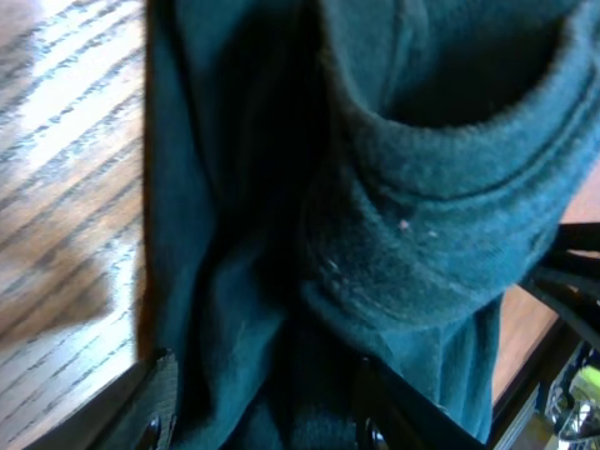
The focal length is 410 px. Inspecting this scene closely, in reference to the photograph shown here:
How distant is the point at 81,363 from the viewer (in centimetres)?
9.7

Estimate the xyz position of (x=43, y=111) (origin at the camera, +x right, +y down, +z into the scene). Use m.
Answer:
(-0.050, -0.022, 0.074)

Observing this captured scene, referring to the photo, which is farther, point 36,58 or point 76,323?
point 76,323

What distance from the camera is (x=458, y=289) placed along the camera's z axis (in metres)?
0.10

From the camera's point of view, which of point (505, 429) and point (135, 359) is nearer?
point (135, 359)

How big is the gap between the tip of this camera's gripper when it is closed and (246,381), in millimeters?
19

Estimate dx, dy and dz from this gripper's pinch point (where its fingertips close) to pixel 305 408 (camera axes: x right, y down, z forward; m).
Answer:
(0.010, 0.015, 0.014)

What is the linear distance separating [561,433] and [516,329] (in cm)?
19.4

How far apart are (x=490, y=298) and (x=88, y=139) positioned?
0.10 metres

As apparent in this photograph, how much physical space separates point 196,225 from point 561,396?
0.48 m

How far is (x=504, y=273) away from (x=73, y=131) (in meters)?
0.11

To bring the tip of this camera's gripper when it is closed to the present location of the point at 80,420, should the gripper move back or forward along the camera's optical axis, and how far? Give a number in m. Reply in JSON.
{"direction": "back", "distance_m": 0.037}

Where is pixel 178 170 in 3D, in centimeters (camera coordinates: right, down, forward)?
(-3.0, -1.3, 9.6)

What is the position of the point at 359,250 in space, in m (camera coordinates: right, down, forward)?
(0.013, 0.006, 0.092)

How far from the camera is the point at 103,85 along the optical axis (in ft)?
0.26

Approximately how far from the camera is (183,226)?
0.331ft

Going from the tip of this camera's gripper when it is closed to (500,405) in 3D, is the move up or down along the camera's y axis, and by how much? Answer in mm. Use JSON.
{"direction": "down", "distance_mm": 144}

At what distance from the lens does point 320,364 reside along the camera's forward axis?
10.7cm

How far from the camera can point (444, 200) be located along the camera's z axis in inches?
3.58

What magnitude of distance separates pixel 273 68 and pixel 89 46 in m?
0.04

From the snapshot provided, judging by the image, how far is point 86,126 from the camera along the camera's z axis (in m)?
0.08

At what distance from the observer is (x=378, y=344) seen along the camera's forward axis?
0.339 feet

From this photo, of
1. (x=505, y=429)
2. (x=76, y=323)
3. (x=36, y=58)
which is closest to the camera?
(x=36, y=58)

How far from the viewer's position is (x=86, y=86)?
3.07 inches

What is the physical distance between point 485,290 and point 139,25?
10.2cm

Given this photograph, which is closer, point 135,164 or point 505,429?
point 135,164

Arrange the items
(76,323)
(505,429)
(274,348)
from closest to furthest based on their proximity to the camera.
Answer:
(76,323) → (274,348) → (505,429)
